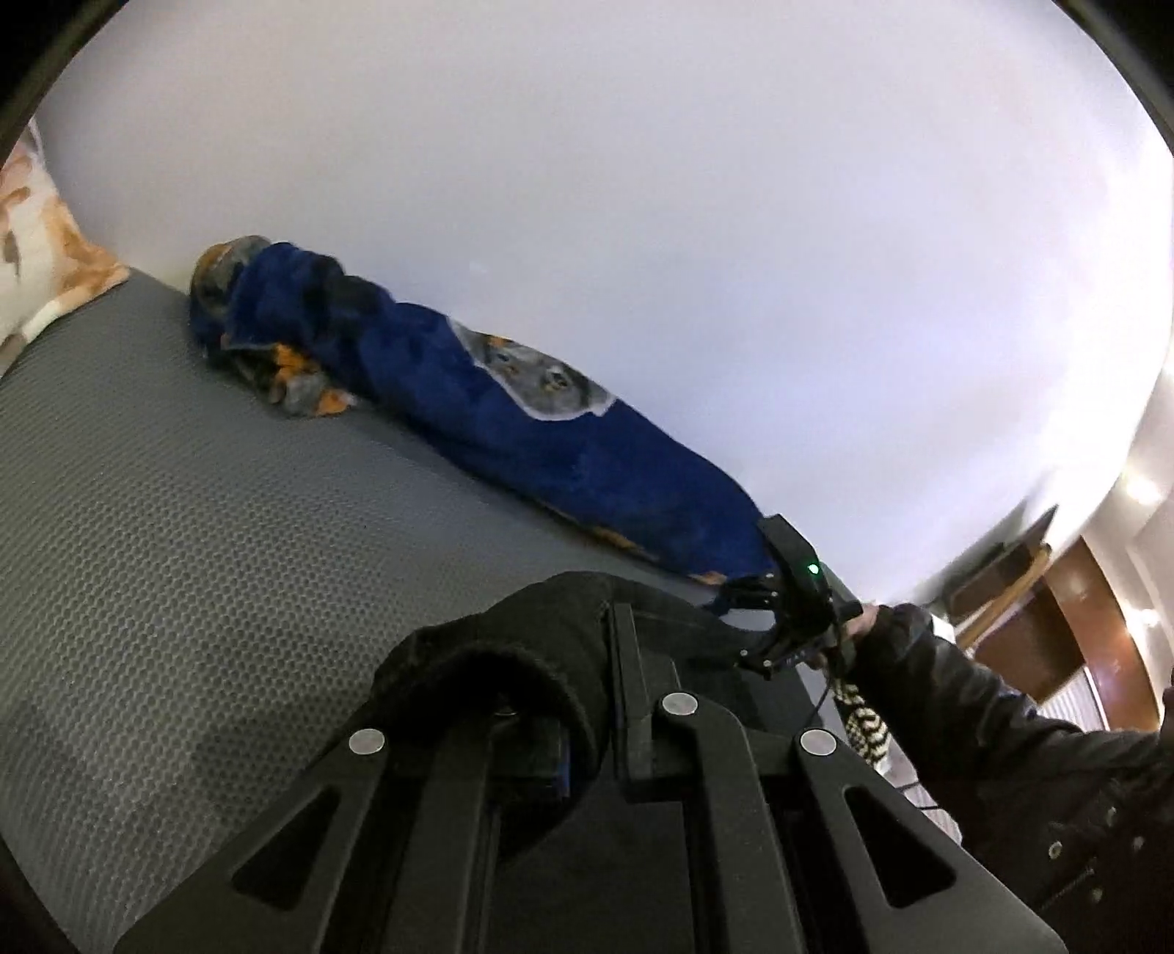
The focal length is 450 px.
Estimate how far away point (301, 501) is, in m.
0.23
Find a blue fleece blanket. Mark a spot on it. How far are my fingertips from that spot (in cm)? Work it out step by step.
Where the fingertips would meet: at (587, 613), depth ≈ 13.1 cm
Blue fleece blanket: at (312, 332), depth ≈ 23.4 cm
Ahead = object depth - fingertip depth = 23.4 - 13.1 = 10.3 cm
Right of the fingertips ≈ -17.5 cm
Down from the fingertips ≈ -13.8 cm
Straight-line distance = sqrt(ahead^2 + right^2 + down^2) = sqrt(10.3^2 + (-17.5)^2 + (-13.8)^2) = 24.6 cm
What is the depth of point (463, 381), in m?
0.30
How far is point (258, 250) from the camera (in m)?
0.20
